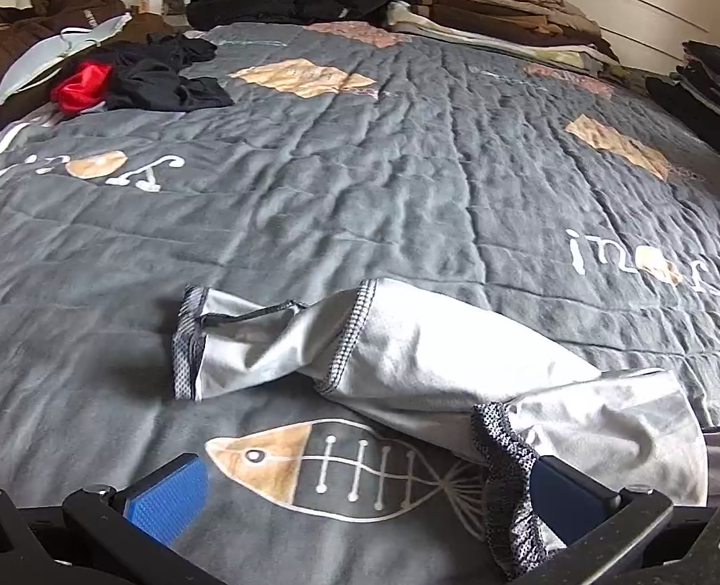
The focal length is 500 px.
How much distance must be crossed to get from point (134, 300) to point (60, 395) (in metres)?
0.09

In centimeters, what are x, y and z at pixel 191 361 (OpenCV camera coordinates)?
(-8.7, 3.4, 24.8)

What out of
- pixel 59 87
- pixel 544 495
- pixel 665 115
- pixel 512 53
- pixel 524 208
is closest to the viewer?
pixel 544 495

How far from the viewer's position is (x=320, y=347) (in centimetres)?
24.9

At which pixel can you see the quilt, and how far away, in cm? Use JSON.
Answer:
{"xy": [355, 182], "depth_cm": 45.8}

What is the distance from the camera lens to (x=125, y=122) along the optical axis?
0.52m

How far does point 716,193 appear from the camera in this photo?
0.68m

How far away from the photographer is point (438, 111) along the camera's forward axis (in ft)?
2.24

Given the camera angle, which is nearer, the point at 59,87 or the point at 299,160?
the point at 299,160

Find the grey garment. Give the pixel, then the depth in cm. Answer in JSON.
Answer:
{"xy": [422, 364], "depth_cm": 23.6}

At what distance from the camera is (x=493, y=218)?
1.465 feet

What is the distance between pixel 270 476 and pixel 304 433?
31mm

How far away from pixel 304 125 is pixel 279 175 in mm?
142

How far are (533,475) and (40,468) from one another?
21.8cm

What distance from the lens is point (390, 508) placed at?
0.21 metres

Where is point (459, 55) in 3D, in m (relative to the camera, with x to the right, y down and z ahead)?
(0.228, -0.557, 1.069)

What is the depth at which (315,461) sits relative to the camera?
22.9 cm

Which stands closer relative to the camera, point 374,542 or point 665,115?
point 374,542

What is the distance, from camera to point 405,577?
0.622 ft
